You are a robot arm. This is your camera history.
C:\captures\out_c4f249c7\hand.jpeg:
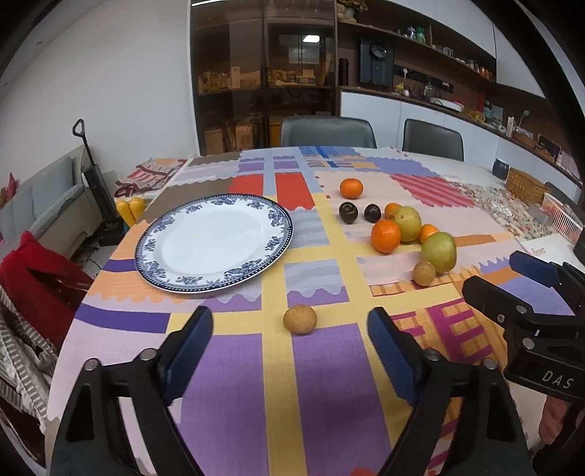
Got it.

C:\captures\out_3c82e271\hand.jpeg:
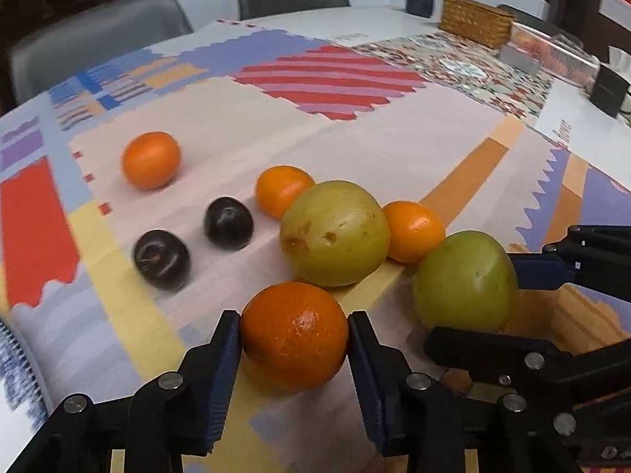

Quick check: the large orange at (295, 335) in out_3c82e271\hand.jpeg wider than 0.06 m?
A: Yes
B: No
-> B
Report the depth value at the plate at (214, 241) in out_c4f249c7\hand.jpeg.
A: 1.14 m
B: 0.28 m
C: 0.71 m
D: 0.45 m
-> B
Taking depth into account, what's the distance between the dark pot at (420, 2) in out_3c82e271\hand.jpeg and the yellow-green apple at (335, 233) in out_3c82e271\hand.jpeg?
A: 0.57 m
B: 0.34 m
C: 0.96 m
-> C
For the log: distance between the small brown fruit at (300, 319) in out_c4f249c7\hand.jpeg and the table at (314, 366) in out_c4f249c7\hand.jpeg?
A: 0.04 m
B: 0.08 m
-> A
